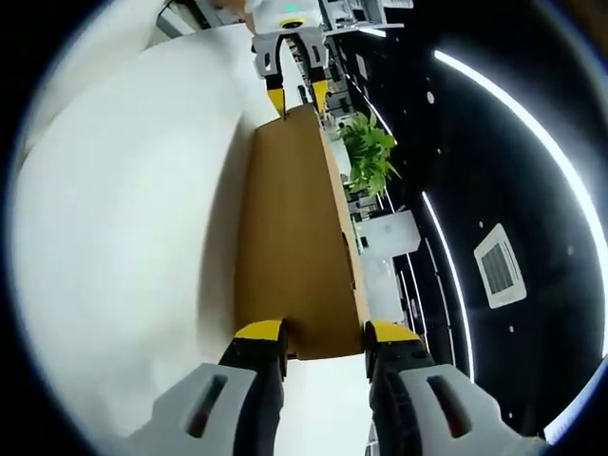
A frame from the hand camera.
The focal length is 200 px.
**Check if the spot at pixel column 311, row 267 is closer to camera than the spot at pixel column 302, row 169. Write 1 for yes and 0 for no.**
1

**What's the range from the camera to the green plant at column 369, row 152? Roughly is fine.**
75 cm

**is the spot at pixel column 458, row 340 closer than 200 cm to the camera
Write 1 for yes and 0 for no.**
0

